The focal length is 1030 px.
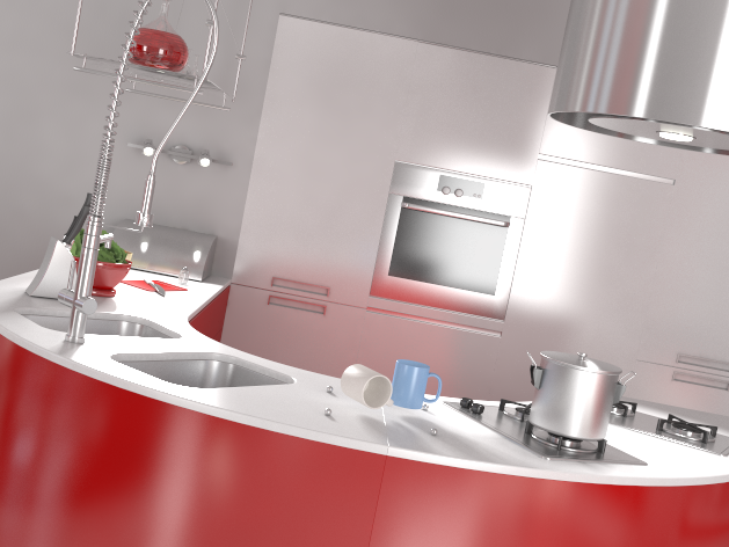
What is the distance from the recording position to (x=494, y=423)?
2475mm

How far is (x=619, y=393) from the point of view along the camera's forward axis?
2369mm

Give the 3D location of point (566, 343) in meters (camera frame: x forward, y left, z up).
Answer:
(4.50, -0.88, -0.31)

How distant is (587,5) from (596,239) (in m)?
2.11

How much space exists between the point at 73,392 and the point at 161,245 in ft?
6.38

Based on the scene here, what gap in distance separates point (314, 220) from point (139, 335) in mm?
1528

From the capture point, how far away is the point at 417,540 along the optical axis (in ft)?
6.91

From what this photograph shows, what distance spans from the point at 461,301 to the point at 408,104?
2.89 feet

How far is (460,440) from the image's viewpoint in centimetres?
225

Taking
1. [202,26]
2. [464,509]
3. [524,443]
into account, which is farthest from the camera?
[202,26]

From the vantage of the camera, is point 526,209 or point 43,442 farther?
point 526,209

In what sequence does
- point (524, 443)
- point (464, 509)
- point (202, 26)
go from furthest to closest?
point (202, 26)
point (524, 443)
point (464, 509)

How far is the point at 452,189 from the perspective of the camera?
4434mm

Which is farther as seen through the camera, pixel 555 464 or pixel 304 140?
pixel 304 140

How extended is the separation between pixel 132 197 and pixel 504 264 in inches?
64.3

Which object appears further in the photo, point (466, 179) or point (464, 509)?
point (466, 179)

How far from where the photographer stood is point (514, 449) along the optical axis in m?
2.27

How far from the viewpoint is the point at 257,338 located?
14.7 feet

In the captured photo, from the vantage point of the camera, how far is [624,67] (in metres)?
2.35

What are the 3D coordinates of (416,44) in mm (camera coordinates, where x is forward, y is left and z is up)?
(4376, -221, 972)

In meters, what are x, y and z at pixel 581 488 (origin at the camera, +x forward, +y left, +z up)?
(2.18, -0.46, -0.45)

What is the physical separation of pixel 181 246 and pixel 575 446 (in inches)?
89.5

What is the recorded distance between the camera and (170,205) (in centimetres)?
442
